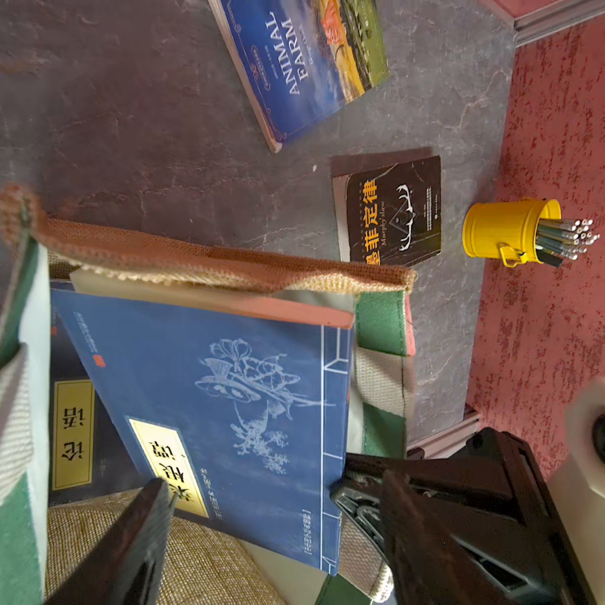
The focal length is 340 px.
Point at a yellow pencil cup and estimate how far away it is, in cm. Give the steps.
Position in the image: (502, 223)
Edges: (509, 202), (515, 265)
Size in the image = √((515 − 509)² + (265 − 202)²) = 63 px
True size ≈ 9.9 cm
Depth = focal length × true size / size in the image = 340 × 9.9 / 63 = 53.4 cm
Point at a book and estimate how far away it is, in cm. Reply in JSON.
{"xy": [307, 51], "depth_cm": 37.4}
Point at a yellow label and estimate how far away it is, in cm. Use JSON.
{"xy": [159, 439], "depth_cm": 19.9}
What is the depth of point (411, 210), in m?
0.51
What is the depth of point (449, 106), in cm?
54.0
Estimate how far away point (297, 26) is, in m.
0.36
